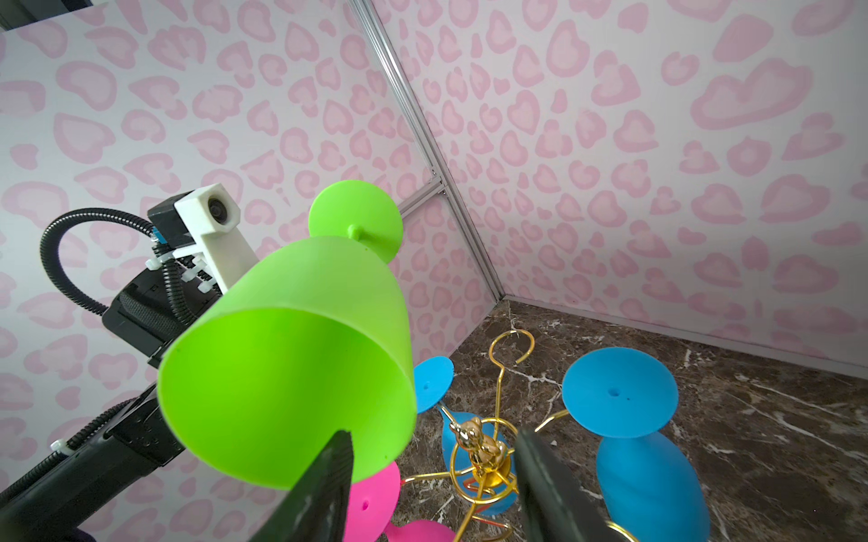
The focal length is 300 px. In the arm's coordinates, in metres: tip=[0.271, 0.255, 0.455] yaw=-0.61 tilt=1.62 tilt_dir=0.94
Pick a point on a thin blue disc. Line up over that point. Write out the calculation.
Thin blue disc: pixel (619, 386)
Where the gripper would land: below the picture
Gap right in the picture ~ 0.089 m
Gap up in the picture ~ 0.111 m
Picture right, in the arm's axes = (cos(yaw), sin(yaw)) = (cos(-0.61), sin(-0.61)) = (0.820, -0.573)
Picture up, in the arm's axes = (-sin(yaw), cos(yaw)) = (0.573, 0.820)
Move = gap right * picture right + gap up * picture up = 0.089 * (0.820, -0.573) + 0.111 * (0.573, 0.820) = (0.137, 0.040) m
New position = tip + move = (0.271, 0.255) + (0.137, 0.040) = (0.408, 0.295) m
Length of the move = sqrt(0.137**2 + 0.040**2) = 0.143 m
Lined up to begin with (within 0.02 m)? 0.143 >= 0.02, so no
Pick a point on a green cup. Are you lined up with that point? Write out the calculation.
Green cup: pixel (245, 388)
Where the gripper would land: below the picture
Gap right in the picture ~ -0.069 m
Gap up in the picture ~ 0.030 m
Picture right, in the arm's axes = (cos(yaw), sin(yaw)) = (cos(-0.61), sin(-0.61)) = (0.820, -0.573)
Picture up, in the arm's axes = (-sin(yaw), cos(yaw)) = (0.573, 0.820)
Move = gap right * picture right + gap up * picture up = -0.069 * (0.820, -0.573) + 0.030 * (0.573, 0.820) = (-0.039, 0.064) m
New position = tip + move = (0.271, 0.255) + (-0.039, 0.064) = (0.232, 0.319) m
Length of the move = sqrt((-0.039)**2 + 0.064**2) = 0.075 m
Lined up (within 0.02 m)? 0.075 >= 0.02, so no
